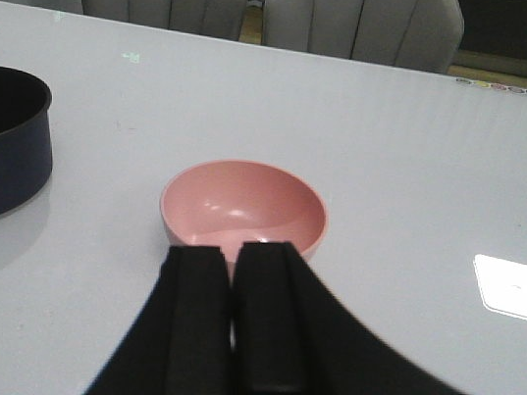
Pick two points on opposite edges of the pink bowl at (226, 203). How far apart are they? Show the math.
Physical size ≈ 13.2 cm
Opposite edges: (163, 219), (322, 204)
Apparent size = sqrt((322 - 163)^2 + (219 - 204)^2) = 160 px
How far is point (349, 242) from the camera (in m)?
0.446
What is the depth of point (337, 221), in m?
0.472
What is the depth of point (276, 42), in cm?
122.0
